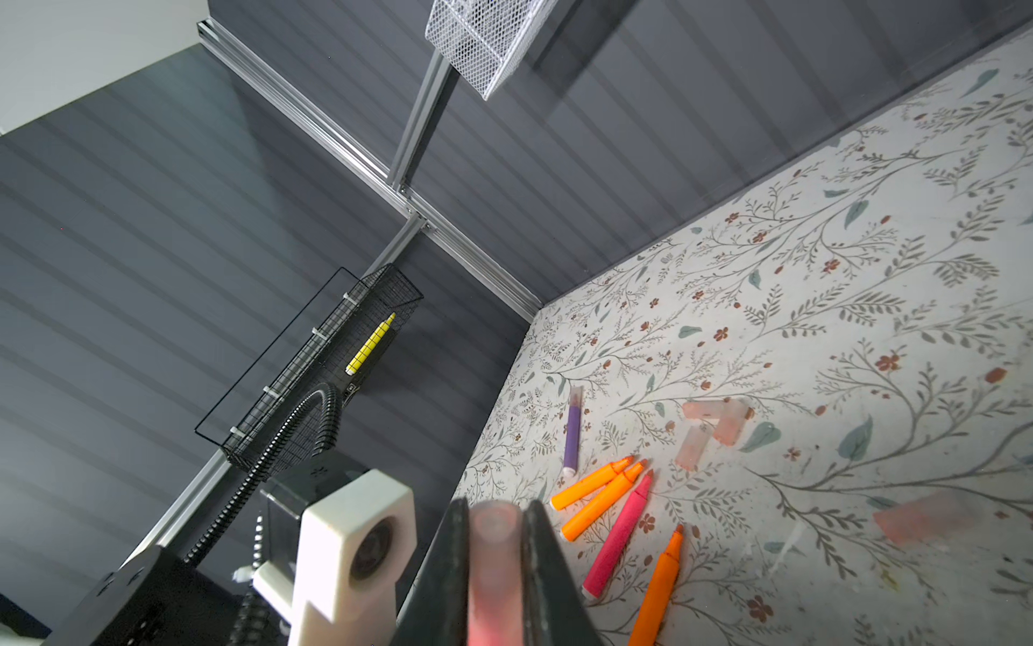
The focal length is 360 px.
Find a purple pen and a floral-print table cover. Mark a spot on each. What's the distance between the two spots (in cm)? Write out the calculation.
Purple pen: at (575, 391), depth: about 55.3 cm
Floral-print table cover: at (837, 303), depth: about 30.8 cm
Difference in the image plane: about 20.8 cm
Depth difference = 55.3 - 30.8 = 24.5 cm
Straight-line distance = sqrt(difference in the image plane^2 + depth difference^2) = sqrt(20.8^2 + 24.5^2) = 32.1 cm
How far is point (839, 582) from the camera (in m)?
0.210
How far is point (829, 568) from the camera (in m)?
0.217
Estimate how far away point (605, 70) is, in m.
0.515
